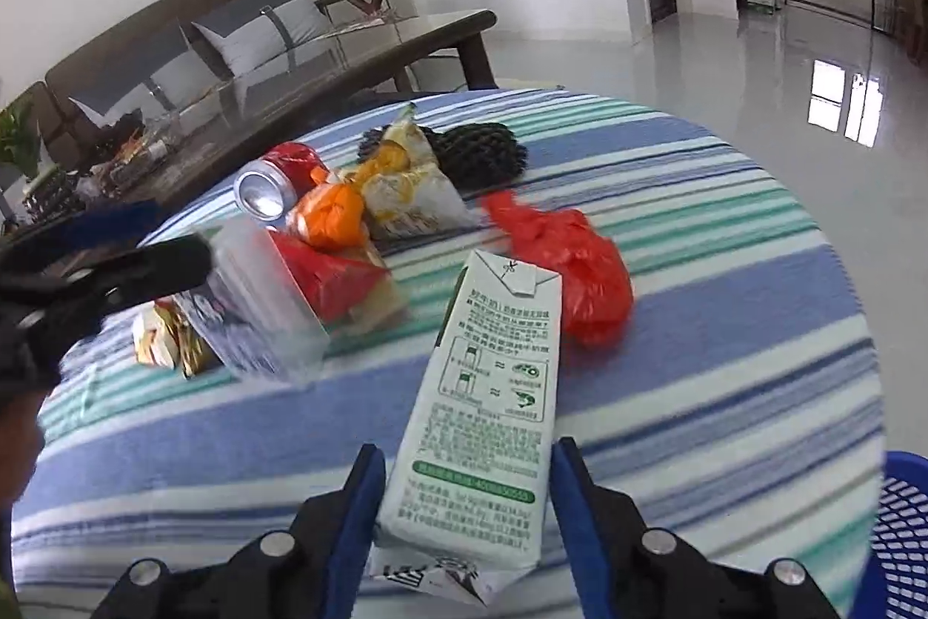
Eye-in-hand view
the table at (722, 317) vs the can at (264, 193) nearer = the table
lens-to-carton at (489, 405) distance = 12.9 cm
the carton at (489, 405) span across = 4.1 cm
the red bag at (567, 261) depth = 19.6 cm
